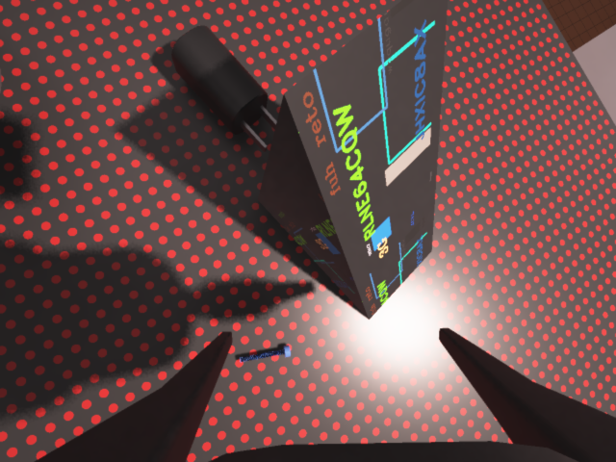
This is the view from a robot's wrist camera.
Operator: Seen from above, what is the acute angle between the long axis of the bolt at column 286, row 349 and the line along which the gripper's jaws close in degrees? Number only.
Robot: 6
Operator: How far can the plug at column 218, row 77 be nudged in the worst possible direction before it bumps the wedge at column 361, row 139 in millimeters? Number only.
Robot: 15
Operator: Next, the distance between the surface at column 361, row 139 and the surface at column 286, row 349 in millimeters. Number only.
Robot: 115
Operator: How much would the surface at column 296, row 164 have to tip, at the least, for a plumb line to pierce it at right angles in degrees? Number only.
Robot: 90
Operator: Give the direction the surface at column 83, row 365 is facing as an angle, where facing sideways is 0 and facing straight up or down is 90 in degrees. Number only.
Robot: 90
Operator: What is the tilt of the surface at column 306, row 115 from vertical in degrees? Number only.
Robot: 40
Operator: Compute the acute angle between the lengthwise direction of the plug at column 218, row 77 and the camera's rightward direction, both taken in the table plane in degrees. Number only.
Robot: 46
